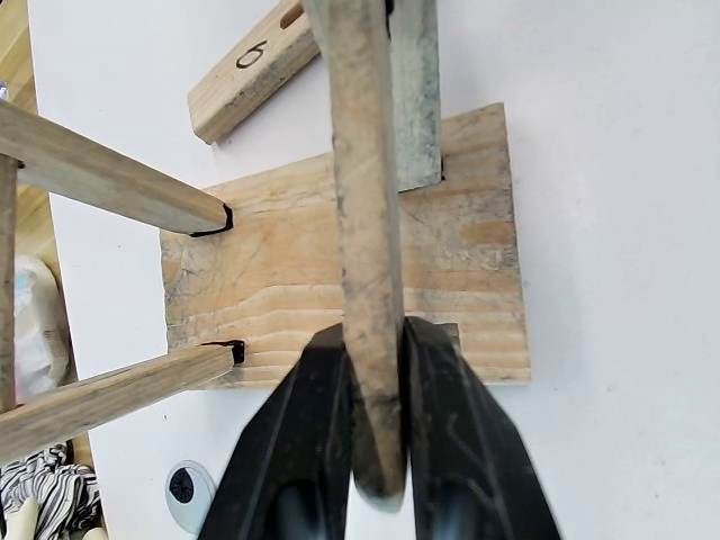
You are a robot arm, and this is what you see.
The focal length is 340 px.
Please report the distance between the lens and the crossbar at pixel column 369, row 203. Round it.

About 7 cm.

How much distance lies between the point at column 190, row 501 and the point at column 377, row 237, point to point? Round it.

About 30 cm.

Has the point at column 494, row 272 got more than 7 cm of space between it and the camera? (yes/no)

Yes.

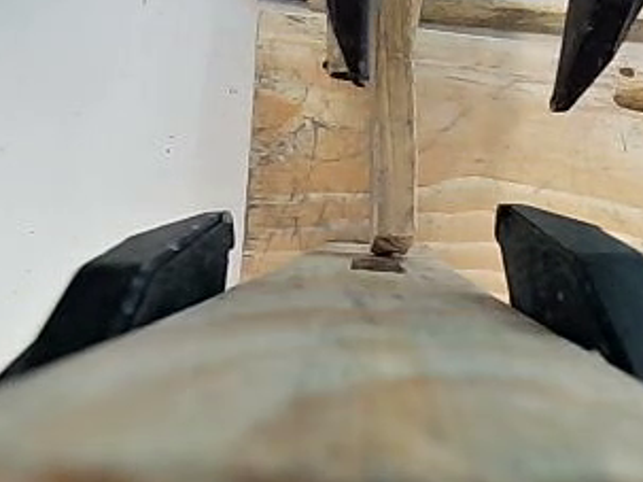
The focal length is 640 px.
Please report the distance between the lens and the point at column 406, row 415. Round it.

About 6 cm.

How much distance lies between the point at column 79, row 209 and the point at column 202, row 124, point to point? Round it.

About 6 cm.

Has the point at column 202, row 124 got more than 16 cm of space between it and the camera? (yes/no)

Yes.

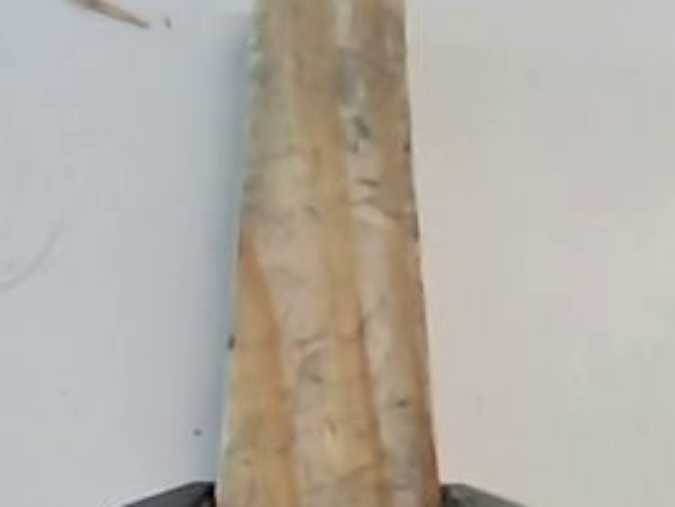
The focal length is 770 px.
Please report the distance between the lens and the point at column 6, row 396. Round it.

About 11 cm.

How much distance lies between the point at column 6, row 396 and the flat-lying crossbar at pixel column 324, row 271, point to point? Round it.

About 5 cm.

Has the point at column 390, row 431 got more than 5 cm of space between it and the camera? (yes/no)

Yes.

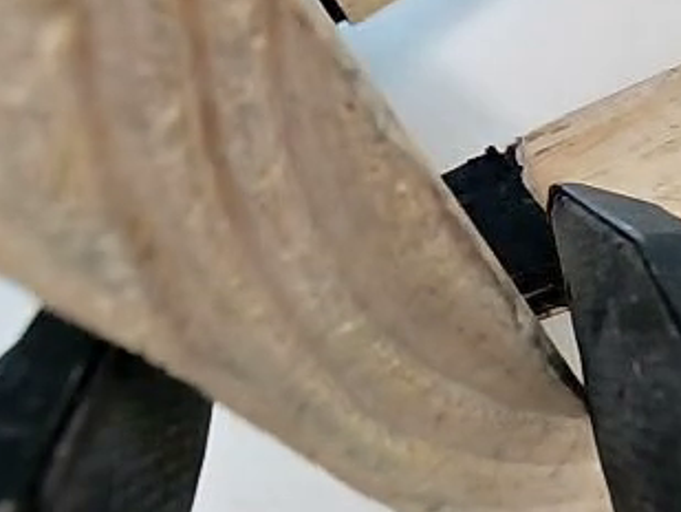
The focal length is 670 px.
Please report the distance between the lens and the point at column 415, row 360. Round it.

About 7 cm.

How much distance lies between the point at column 386, row 226 and the point at column 510, row 506, point to point? Round it.

About 5 cm.

Has the point at column 122, row 352 got more than 15 cm of space between it and the camera? (yes/no)

No.

